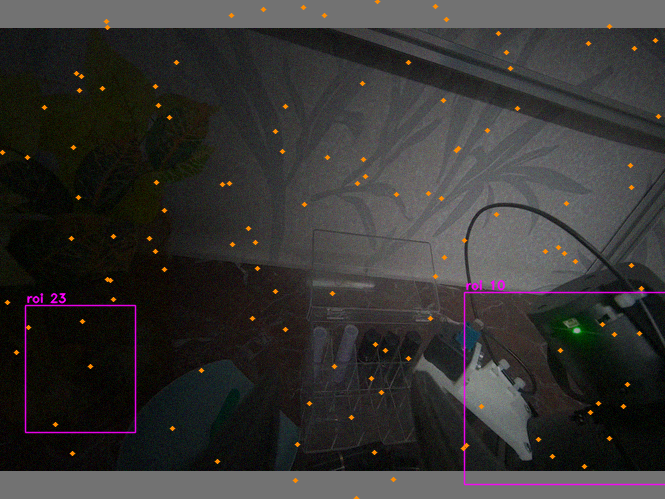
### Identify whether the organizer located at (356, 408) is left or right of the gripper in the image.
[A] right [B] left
A

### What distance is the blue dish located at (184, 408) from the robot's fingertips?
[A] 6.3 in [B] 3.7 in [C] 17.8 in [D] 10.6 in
D

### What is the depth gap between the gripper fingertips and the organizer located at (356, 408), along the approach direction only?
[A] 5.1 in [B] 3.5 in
A

